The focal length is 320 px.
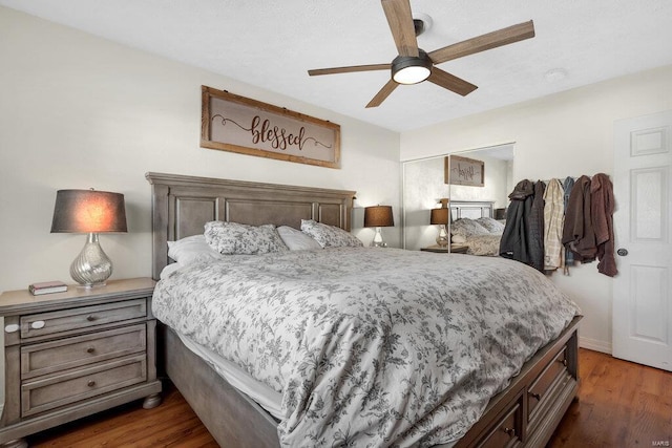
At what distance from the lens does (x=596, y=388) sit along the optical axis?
2.29 meters

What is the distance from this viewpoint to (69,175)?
2186 mm

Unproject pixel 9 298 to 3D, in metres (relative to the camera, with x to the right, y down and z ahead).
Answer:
(-1.79, 0.41, 1.74)

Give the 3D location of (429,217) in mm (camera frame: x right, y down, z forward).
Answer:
(1273, -85, 4289)

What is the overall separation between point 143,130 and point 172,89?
45 cm

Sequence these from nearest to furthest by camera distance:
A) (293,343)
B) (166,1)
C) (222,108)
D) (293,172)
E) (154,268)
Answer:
(293,343), (166,1), (154,268), (222,108), (293,172)

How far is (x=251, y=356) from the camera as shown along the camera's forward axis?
115 centimetres

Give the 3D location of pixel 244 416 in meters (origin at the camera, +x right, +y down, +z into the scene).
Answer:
(-0.36, 0.76, 1.25)

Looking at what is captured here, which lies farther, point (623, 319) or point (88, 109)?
point (623, 319)

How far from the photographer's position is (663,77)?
2.68 metres

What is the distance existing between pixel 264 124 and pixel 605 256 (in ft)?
11.3

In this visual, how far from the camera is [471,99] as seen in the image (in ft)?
11.3

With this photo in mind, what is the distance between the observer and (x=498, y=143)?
366 cm

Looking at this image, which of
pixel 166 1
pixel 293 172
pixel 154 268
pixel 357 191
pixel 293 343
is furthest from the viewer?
pixel 357 191

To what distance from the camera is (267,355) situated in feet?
3.58

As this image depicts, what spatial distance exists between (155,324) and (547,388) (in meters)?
2.37

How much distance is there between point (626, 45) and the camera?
2.39 meters

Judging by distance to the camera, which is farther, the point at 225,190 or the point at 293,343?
the point at 225,190

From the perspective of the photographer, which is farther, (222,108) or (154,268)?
(222,108)

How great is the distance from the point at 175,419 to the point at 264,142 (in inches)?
95.2

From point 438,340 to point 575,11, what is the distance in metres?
2.31

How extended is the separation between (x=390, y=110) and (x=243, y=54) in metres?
1.87

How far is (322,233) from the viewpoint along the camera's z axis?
3.06 meters
